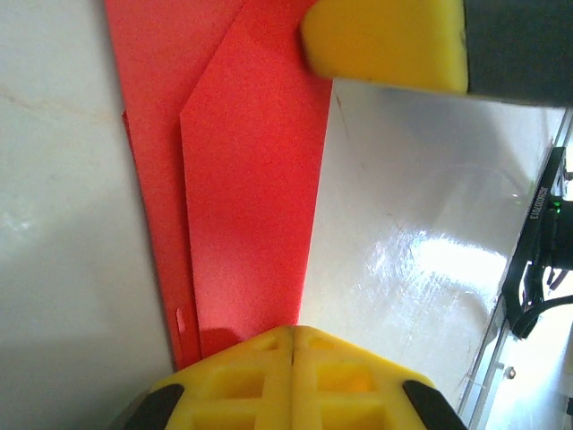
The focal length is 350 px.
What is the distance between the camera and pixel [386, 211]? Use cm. 13.0
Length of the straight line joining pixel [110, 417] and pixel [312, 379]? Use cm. 3.8
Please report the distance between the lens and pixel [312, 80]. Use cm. 9.2
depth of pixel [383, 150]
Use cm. 12.5
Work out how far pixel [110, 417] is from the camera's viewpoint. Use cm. 6.5
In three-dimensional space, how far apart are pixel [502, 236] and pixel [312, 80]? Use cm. 21.7
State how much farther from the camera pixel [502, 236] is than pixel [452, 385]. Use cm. 4.8
